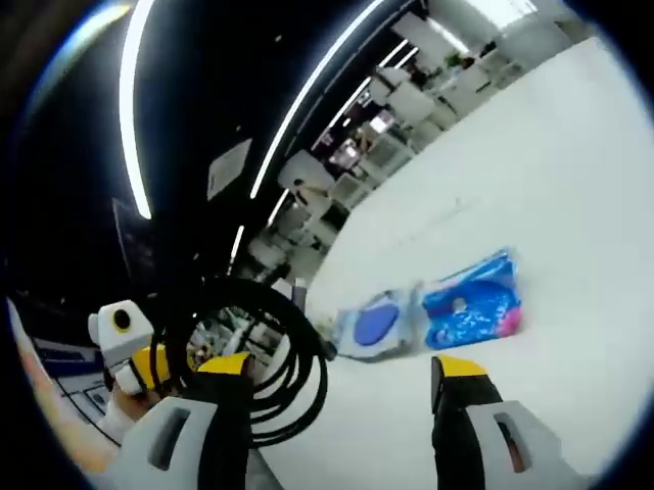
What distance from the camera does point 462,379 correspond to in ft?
0.238

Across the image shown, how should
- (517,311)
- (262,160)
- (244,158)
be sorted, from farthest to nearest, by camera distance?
(262,160)
(244,158)
(517,311)

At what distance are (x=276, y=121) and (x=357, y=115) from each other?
165.3 centimetres

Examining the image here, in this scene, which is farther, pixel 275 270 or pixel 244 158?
pixel 275 270

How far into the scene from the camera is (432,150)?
732 millimetres

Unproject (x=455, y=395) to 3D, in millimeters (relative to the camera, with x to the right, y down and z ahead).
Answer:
(47, 56, 63)

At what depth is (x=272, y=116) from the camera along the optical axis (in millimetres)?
3230

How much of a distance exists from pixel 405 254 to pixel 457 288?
0.218 meters

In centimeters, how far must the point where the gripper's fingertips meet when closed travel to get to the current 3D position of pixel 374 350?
20.0

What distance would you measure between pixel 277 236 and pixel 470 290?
506.8 centimetres

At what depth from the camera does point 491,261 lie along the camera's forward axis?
0.220 m

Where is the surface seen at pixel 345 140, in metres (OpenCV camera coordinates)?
(0.137, -1.926, 3.276)

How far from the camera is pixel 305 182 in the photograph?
332.9cm

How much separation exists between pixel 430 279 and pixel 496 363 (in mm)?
188

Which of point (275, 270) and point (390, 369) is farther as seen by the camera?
point (275, 270)

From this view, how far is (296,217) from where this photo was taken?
15.880ft

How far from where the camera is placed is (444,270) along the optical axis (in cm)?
30.6

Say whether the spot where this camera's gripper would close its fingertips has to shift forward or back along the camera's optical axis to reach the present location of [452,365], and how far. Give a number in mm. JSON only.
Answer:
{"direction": "back", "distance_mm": 44}

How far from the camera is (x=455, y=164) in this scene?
1.603ft

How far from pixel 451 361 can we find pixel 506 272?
0.492 feet

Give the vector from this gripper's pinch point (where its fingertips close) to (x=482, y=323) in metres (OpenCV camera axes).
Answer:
(0.144, 0.018, 0.058)

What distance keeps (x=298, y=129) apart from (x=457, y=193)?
5079 millimetres

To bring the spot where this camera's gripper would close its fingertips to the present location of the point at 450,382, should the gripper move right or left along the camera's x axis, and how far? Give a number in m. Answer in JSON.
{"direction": "right", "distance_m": 0.037}

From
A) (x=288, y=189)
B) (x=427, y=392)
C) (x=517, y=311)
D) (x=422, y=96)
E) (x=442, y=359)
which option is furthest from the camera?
(x=288, y=189)

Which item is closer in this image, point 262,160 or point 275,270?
point 262,160

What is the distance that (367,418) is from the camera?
0.743ft

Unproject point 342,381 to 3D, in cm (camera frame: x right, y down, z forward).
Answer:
(0.9, 21.7, 32.6)
